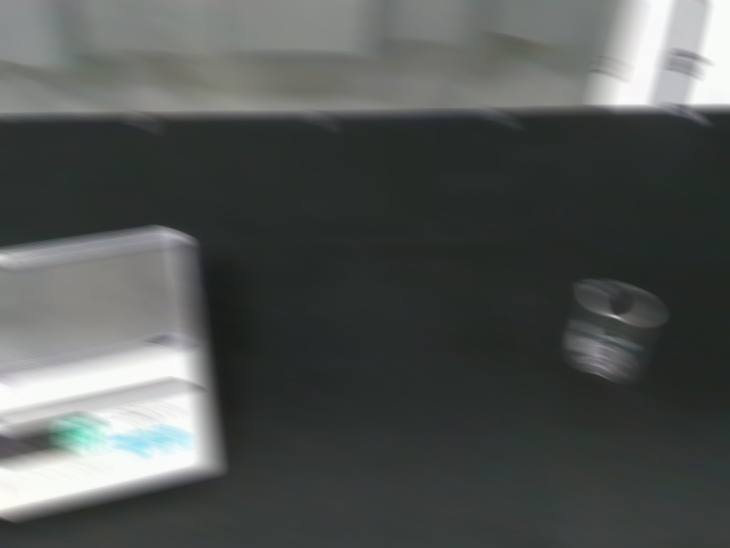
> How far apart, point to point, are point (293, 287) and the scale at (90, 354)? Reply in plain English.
Roughly 23.9 centimeters in a straight line.
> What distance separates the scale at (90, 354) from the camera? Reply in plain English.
Roughly 58.5 centimeters from the viewpoint.
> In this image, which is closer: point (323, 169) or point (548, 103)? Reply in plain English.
Looks like point (323, 169).
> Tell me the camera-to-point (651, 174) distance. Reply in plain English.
I'd say 93.6 centimeters.
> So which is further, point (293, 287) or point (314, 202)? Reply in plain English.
Point (314, 202), by depth.
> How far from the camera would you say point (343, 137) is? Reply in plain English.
Roughly 101.8 centimeters from the viewpoint.
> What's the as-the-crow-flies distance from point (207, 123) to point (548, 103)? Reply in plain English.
Close to 67.1 centimeters.
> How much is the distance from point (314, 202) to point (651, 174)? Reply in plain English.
The distance is about 45.1 centimeters.
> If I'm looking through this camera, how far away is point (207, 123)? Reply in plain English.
Around 105.5 centimeters.
